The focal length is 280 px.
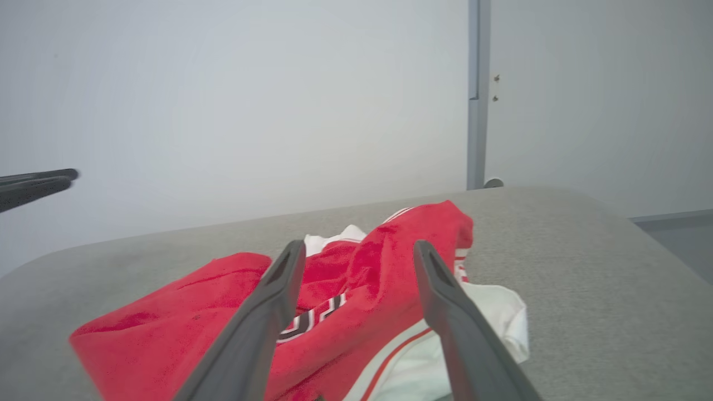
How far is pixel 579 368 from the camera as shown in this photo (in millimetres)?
176

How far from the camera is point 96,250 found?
16.82 inches

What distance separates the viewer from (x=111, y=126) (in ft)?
1.865

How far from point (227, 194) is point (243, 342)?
2.138ft

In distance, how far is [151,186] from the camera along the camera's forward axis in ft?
2.103

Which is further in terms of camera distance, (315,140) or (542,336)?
(315,140)

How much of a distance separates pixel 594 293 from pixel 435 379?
166 mm

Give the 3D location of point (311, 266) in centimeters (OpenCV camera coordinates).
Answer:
(-3.9, 3.8, 23.5)

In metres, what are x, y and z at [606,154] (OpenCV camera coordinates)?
(0.540, -0.145, 0.575)

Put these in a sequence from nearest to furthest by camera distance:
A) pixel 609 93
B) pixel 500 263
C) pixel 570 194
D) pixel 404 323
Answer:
pixel 404 323 < pixel 500 263 < pixel 570 194 < pixel 609 93

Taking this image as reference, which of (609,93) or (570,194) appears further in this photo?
(609,93)

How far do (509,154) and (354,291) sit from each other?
57.1 cm

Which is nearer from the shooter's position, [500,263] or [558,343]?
[558,343]

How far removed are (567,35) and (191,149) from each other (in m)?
0.774

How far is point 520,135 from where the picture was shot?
0.578 meters

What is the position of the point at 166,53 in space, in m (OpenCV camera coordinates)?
(-0.355, -0.315, 0.498)

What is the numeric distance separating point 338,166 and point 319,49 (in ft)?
0.726

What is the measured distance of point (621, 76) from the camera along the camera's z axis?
501 mm

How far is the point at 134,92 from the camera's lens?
0.533m

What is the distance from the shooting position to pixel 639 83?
1.647 ft

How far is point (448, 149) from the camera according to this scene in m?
0.578

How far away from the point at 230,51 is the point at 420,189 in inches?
18.35

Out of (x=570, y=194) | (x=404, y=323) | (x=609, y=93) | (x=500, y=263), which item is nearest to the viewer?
(x=404, y=323)
